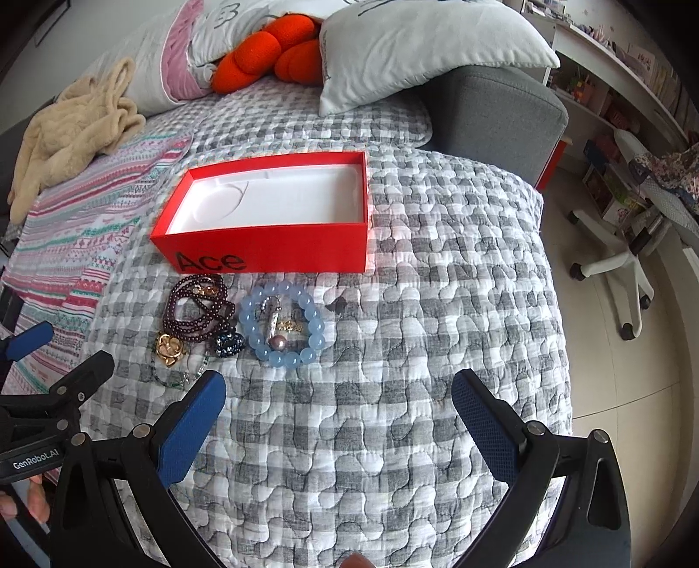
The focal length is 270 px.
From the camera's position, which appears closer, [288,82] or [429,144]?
[429,144]

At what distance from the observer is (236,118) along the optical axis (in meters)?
0.42

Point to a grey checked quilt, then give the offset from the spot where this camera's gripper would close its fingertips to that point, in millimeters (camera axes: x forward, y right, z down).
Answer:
[393, 393], offset (42, 34, 30)

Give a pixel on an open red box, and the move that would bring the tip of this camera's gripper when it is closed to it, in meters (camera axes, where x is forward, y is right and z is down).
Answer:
(279,249), offset (0.066, -0.047, -0.071)

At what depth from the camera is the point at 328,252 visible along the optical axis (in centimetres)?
19.8

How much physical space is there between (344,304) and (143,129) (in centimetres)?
87.9

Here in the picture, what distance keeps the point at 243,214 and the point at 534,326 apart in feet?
0.89

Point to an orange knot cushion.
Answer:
(271, 52)

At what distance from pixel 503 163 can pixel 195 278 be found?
445 mm

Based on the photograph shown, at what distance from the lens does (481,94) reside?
24.2 centimetres

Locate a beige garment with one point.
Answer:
(74, 127)

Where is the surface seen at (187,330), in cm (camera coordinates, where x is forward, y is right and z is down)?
(19.5, -12.8, 3.0)

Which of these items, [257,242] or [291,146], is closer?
[257,242]

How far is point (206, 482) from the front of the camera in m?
0.14

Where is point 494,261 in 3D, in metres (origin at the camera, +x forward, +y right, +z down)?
(0.221, 0.143, -0.031)

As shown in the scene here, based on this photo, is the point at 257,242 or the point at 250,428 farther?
the point at 257,242

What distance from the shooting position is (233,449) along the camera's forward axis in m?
0.15

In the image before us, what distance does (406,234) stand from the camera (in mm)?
239

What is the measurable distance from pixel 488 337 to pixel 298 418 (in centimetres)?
15.5

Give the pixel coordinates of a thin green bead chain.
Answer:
(183, 379)

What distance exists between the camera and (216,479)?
14.2cm

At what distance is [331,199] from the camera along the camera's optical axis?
211 mm

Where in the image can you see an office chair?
(629,249)
